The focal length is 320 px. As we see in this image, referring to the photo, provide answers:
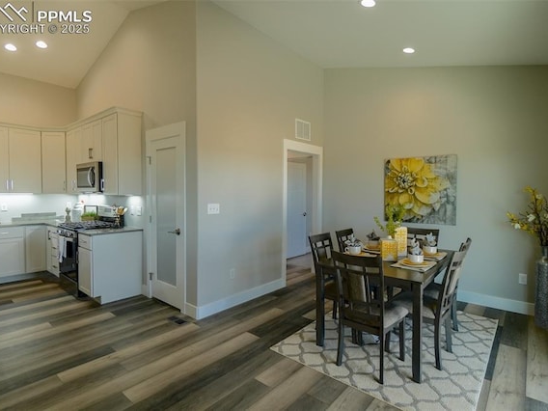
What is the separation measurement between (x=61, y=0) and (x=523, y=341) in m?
6.62

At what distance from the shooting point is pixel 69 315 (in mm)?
3689

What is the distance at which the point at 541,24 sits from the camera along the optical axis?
2784mm

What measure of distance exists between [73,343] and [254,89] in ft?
11.3

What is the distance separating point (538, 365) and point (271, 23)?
174 inches

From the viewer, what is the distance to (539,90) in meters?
3.60

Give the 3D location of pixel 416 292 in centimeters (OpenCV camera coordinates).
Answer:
(109, 67, 239)

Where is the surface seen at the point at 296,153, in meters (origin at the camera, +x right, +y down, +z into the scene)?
(0.37, -0.85, 5.17)

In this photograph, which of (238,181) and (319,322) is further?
(238,181)

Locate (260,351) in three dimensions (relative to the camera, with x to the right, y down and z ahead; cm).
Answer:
(-13, 134, 289)

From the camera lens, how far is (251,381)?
245cm

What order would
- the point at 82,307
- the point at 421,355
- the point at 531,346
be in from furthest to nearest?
the point at 82,307
the point at 531,346
the point at 421,355

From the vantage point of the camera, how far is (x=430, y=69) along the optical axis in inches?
167

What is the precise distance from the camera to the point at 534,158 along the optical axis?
3.62m

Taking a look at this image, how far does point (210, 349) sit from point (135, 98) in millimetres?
3444

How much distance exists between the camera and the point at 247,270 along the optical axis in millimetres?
4175

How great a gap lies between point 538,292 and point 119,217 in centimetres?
527

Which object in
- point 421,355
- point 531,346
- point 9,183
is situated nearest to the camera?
point 421,355

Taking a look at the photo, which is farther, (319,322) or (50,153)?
(50,153)

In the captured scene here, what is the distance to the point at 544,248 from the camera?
339cm

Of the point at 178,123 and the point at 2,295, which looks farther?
the point at 2,295

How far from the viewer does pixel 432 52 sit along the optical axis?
3.77m

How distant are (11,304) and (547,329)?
626 cm
